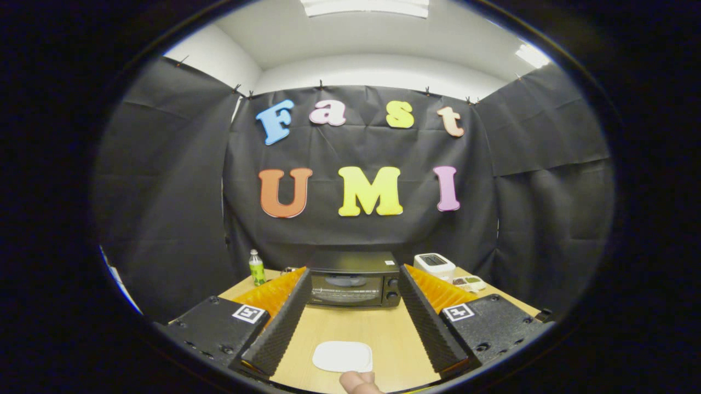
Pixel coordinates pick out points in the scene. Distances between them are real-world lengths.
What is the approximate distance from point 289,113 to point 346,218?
0.895m

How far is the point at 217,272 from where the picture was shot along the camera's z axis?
2.447 feet

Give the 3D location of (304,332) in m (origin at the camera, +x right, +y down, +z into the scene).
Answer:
(-0.147, 0.435, 0.379)

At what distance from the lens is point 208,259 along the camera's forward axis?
0.712 metres

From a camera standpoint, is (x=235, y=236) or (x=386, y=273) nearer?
(x=386, y=273)

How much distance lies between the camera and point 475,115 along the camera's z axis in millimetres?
1029

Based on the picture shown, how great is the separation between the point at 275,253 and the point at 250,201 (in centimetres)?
37.1

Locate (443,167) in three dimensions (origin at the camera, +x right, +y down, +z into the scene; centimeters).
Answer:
(54.9, -25.8, 98.9)

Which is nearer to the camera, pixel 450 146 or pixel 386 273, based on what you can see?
pixel 386 273

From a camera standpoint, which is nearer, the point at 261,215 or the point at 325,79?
the point at 261,215

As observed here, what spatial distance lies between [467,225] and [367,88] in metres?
1.293

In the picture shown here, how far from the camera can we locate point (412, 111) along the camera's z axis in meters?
1.058

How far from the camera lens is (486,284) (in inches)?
21.60

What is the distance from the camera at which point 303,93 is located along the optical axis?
1.035 metres

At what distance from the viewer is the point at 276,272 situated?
827 mm

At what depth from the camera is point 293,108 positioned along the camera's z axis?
101.9 centimetres

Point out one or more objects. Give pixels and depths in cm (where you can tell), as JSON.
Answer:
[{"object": "white plate", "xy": [343, 357]}, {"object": "tabletop", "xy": [378, 331], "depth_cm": 40.0}]

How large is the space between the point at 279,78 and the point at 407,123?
4.008 ft
